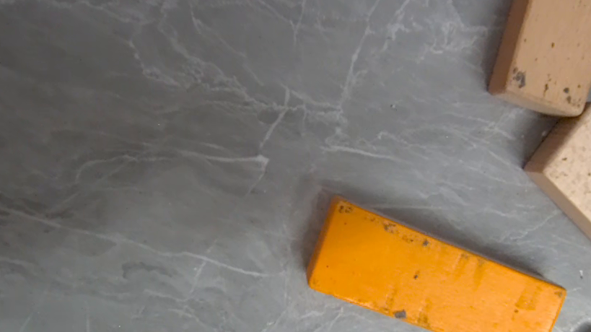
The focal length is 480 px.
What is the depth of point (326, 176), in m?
0.16
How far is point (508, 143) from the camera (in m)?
0.17
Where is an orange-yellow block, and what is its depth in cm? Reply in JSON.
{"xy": [380, 265], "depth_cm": 15.6}
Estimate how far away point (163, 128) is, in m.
0.15
